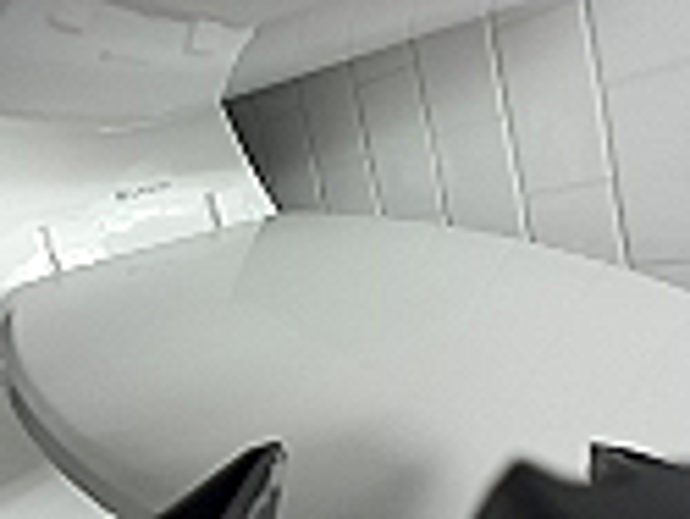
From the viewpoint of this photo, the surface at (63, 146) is 36.8 cm away.
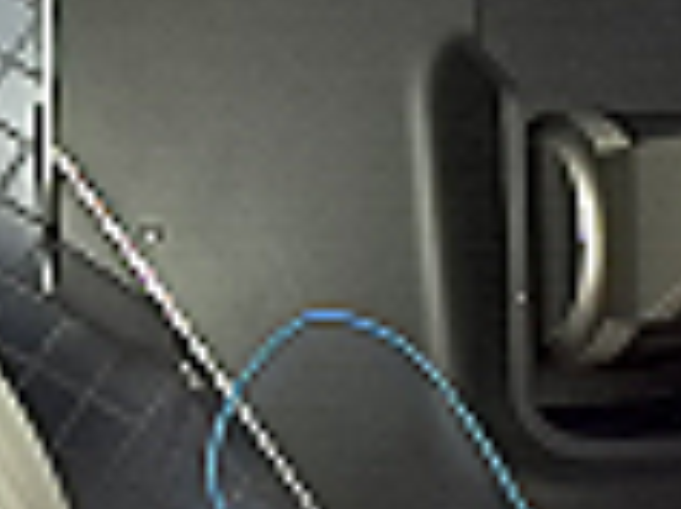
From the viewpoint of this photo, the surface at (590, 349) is 34.8 cm away.
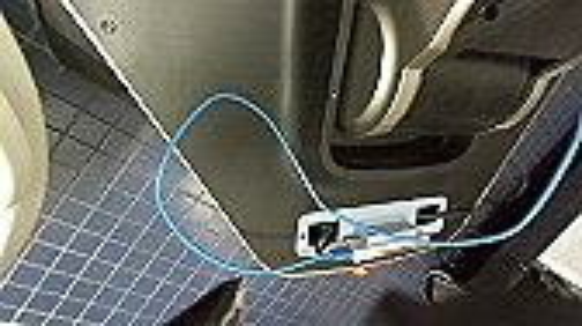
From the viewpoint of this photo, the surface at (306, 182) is 30.7 cm away.
